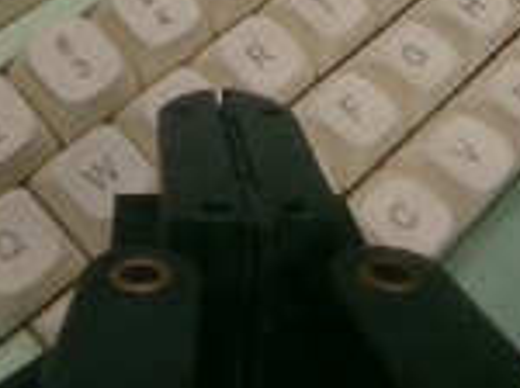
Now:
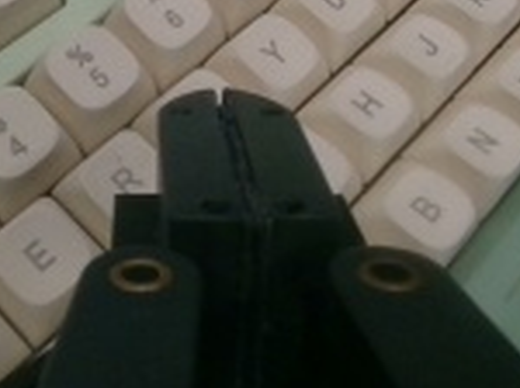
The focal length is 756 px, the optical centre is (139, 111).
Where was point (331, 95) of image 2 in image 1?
out of view
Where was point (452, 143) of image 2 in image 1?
out of view
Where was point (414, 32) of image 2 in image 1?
out of view
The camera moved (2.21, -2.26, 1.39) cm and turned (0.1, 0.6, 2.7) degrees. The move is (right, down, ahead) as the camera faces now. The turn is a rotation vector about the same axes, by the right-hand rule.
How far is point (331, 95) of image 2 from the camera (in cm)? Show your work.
Match in image 1: out of view, so can't triangulate
Estimated depth ≈ 13.8 cm
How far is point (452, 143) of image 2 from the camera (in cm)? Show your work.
Match in image 1: out of view, so can't triangulate
Estimated depth ≈ 13.4 cm
